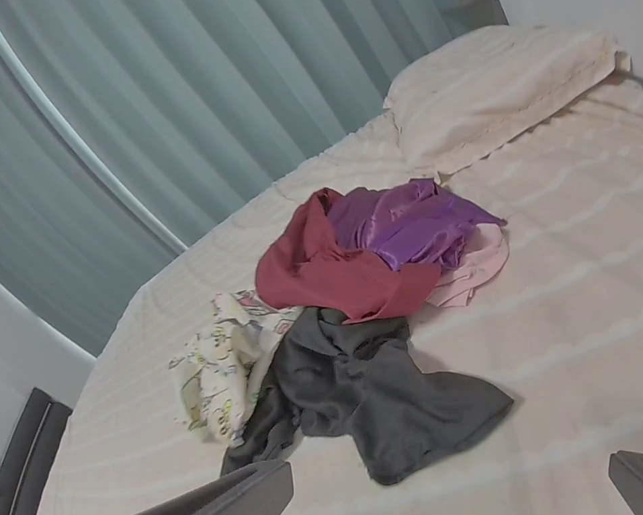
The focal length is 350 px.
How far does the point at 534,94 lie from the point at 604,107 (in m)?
0.114

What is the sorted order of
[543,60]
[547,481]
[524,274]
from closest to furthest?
[547,481] < [524,274] < [543,60]

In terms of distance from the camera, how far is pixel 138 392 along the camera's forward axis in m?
0.842

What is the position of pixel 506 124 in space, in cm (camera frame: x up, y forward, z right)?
(22.6, 49.4, 28.5)

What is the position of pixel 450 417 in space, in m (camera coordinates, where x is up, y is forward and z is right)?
(-0.130, 0.250, 0.098)

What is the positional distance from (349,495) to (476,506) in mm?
124

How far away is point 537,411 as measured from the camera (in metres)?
0.213

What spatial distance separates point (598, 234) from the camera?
27.7 centimetres

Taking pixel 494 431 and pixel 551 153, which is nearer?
pixel 494 431

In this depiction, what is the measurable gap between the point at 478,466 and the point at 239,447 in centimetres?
27.9

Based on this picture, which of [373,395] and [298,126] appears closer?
[373,395]

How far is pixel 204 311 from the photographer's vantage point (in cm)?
86.8

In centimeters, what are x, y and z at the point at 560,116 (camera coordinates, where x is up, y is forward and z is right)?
(24.6, 46.0, 37.2)

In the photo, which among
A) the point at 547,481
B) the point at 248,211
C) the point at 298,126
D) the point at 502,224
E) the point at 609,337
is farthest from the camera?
the point at 298,126

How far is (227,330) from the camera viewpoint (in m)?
0.396

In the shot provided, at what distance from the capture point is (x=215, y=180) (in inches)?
67.07

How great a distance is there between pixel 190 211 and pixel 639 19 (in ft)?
6.150

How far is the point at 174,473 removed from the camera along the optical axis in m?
0.499

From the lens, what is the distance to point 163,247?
196.1 cm

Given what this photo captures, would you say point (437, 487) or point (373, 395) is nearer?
point (437, 487)

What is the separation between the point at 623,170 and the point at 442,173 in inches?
10.80

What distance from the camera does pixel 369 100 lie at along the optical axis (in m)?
1.410

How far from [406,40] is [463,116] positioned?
985 mm
